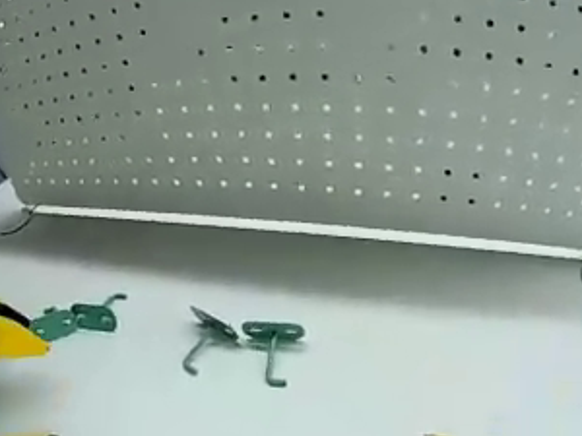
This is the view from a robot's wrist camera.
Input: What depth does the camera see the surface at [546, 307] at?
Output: 0.294 metres
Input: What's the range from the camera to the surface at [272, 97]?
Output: 0.331 metres
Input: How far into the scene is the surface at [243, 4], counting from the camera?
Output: 0.290 metres
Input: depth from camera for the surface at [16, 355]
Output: 0.235 metres
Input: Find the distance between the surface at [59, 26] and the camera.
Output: 0.323 metres
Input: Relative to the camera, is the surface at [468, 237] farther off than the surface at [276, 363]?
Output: yes
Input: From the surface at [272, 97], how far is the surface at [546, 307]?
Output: 0.291 metres
